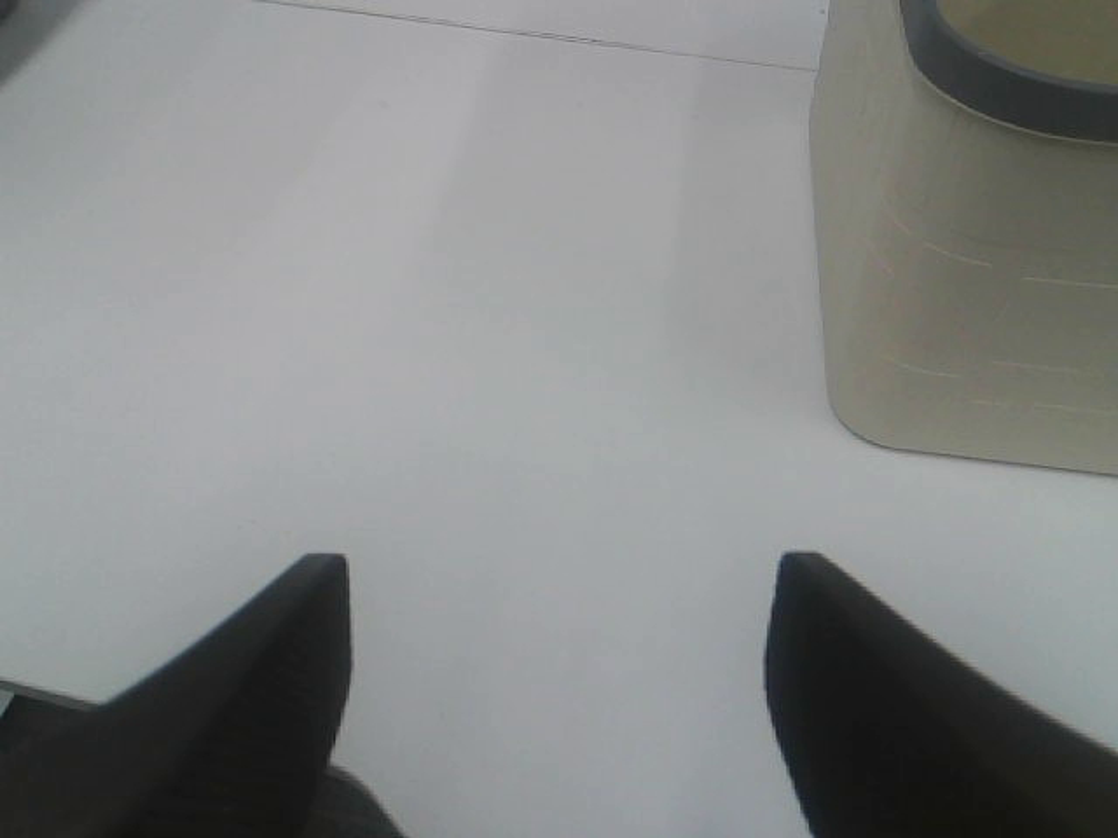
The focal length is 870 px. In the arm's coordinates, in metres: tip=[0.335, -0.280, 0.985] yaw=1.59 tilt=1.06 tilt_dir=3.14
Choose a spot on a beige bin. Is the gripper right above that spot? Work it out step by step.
Beige bin: pixel (979, 262)
Going straight down, the gripper lands: below the image
Gap right in the image: about 0.166 m
Gap up in the image: about 0.194 m
Image right, in the arm's axes = (cos(yaw), sin(yaw)) = (cos(1.59), sin(1.59)) = (-0.019, 1.000)
Image up, in the arm's axes = (-sin(yaw), cos(yaw)) = (-1.000, -0.019)
Move = gap right * image right + gap up * image up = 0.166 * (-0.019, 1.000) + 0.194 * (-1.000, -0.019) = (-0.197, 0.162) m
New position = tip + move = (0.335, -0.280) + (-0.197, 0.162) = (0.138, -0.118) m
Distance to move = sqrt((-0.197)^2 + 0.162^2) = 0.255 m
Lined up (within 0.02 m)? 0.255 >= 0.02, so no
